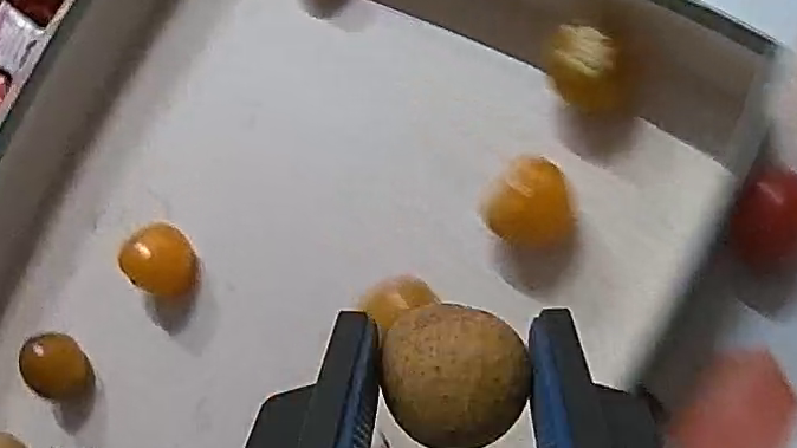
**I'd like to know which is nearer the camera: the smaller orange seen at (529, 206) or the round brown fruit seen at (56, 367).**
the smaller orange

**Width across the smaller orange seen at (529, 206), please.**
about 2.2 centimeters

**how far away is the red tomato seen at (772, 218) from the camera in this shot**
about 15.5 centimeters

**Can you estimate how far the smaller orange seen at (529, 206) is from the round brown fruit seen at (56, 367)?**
about 15.6 centimeters

